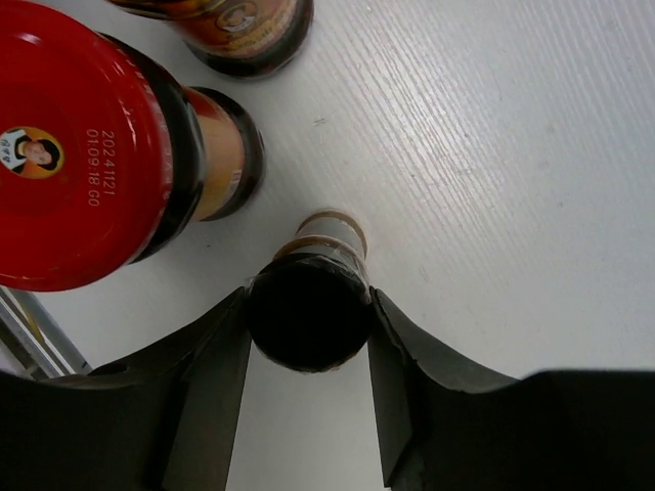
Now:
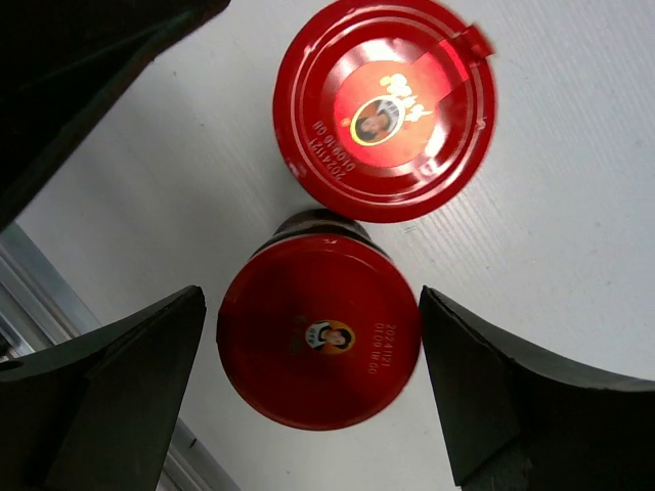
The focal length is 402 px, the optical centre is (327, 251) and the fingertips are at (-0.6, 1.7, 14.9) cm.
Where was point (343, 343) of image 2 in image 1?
[50, 162]
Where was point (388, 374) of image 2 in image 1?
[118, 208]
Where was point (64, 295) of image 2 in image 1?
out of view
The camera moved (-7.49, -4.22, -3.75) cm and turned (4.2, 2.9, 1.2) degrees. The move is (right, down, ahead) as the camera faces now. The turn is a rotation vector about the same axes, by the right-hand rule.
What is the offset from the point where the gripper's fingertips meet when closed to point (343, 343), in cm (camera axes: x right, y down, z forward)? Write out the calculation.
Match in image 1: (50, 162)
Lens distortion: small
With the camera's turn undone = (50, 162) rotated by (-4.2, -2.9, -1.2) degrees = (21, 196)
Parallax in x = 21 − 343 = -322 px
Pixels from centre = 21 − 327 = -306 px
Depth = (focal length × move right − pixels from centre × move ahead) / parallax = (402 × (-7.49) − (-306) × (-3.75)) / (-322) = (-3010.98 − 1147.5) / (-322) = -4158.48 / (-322) = 12.9 cm
Right of the camera = (x − centre x) × depth / focal length = (343 − 327) × 12.9 / 402 = 0.5 cm
Down from the camera = (y − centre y) × depth / focal length = (343 − 251) × 12.9 / 402 = 3.0 cm
Offset = (right, down, depth) − fingertips = (0.5, 3.0, 12.9) − (-0.6, 1.7, 14.9) = (1.1, 1.3, -2.0) cm
Would the fingertips close on that exact spot? yes
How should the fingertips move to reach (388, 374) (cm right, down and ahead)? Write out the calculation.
Match in image 1: (118, 208)
Lens distortion: small
With the camera's turn undone = (118, 208) rotated by (-4.2, -2.9, -1.2) degrees = (92, 242)
Parallax in x = 92 − 388 = -296 px
Pixels from centre = 92 − 327 = -235 px
Depth = (focal length × move right − pixels from centre × move ahead) / parallax = (402 × (-7.49) − (-235) × (-3.75)) / (-296) = (-3010.98 − 881.25) / (-296) = -3892.23 / (-296) = 13.1 cm
Right of the camera = (x − centre x) × depth / focal length = (388 − 327) × 13.1 / 402 = 2.0 cm
Down from the camera = (y − centre y) × depth / focal length = (374 − 251) × 13.1 / 402 = 4.0 cm
Offset = (right, down, depth) − fingertips = (2.0, 4.0, 13.1) − (-0.6, 1.7, 14.9) = (2.6, 2.3, -1.8) cm
Would the fingertips close on that exact spot? maybe
